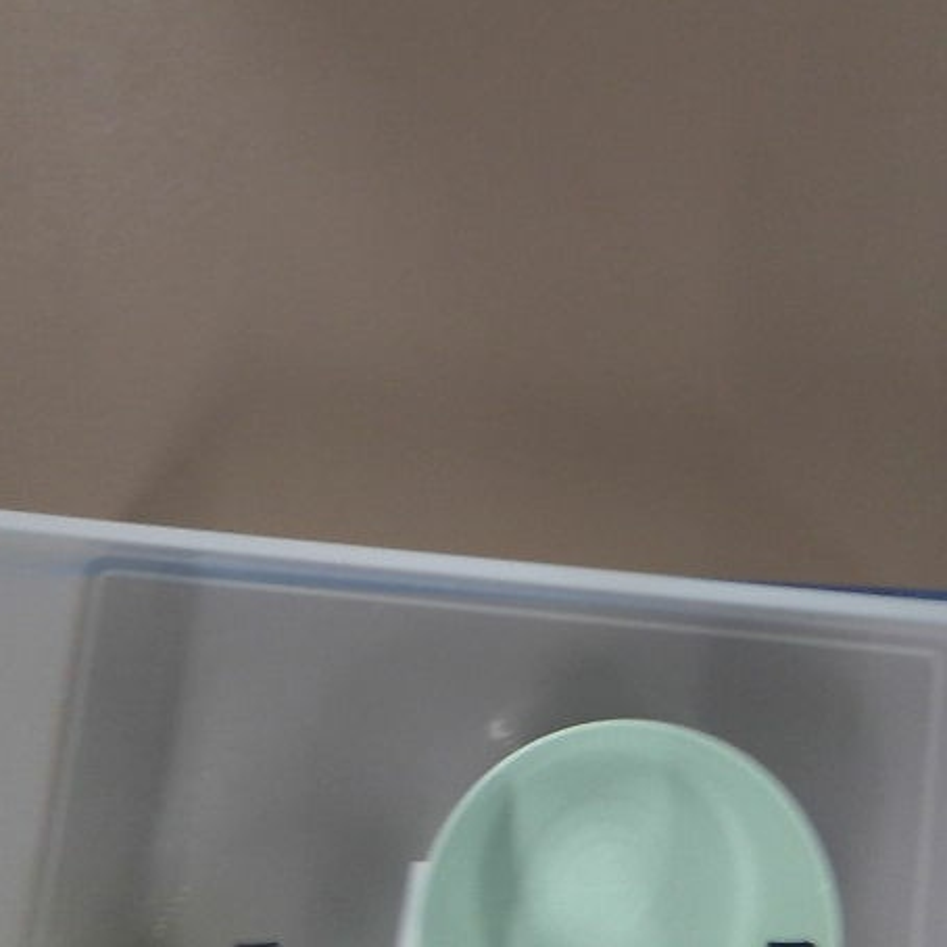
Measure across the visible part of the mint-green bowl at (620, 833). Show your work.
True span ≈ 11.8 cm
Edges: (439, 833), (814, 833)
Apparent span = 814 - 439 = 375 px
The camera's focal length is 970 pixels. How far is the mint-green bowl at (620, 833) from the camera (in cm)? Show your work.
Distance = focal length × true span / apparent span = 970 × 11.8 / 375 = 30.5 cm
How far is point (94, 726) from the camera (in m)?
0.33
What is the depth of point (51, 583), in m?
0.33
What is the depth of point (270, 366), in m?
0.34
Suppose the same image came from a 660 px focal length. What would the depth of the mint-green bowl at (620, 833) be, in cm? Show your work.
Distance = focal length × true span / apparent span = 660 × 11.8 / 375 = 20.8 cm
